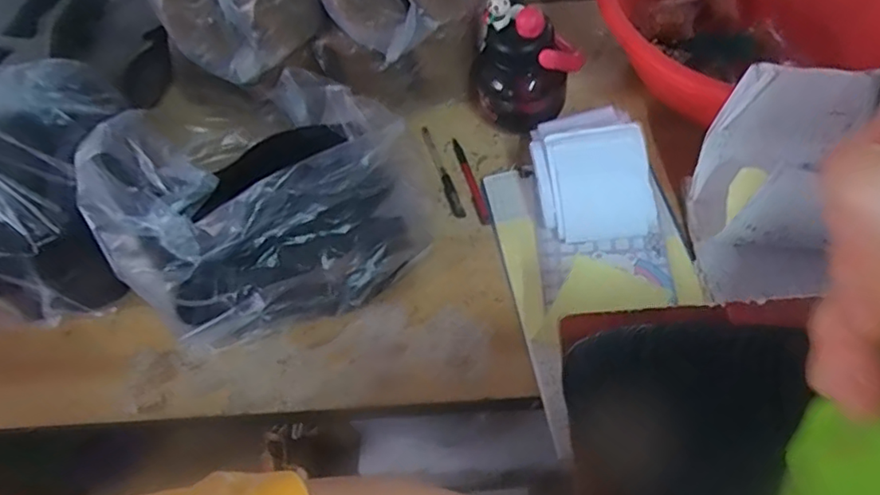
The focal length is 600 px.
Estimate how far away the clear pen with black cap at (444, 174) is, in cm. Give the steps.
Opposite edges: (423, 126), (461, 218)
Real size across the line of sight ≈ 12.4 cm
Size in pixels = √((461 - 423)² + (218 - 126)²) = 100 px
Distance from the camera = focal length × real size / size in pixels = 600 × 12.4 / 100 = 74.4 cm
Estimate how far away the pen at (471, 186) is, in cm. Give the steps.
Opposite edges: (456, 139), (487, 225)
Real size across the line of sight ≈ 11.3 cm
Size in pixels = √((487 - 456)² + (225 - 139)²) = 91 px
Distance from the camera = focal length × real size / size in pixels = 600 × 11.3 / 91 = 74.5 cm
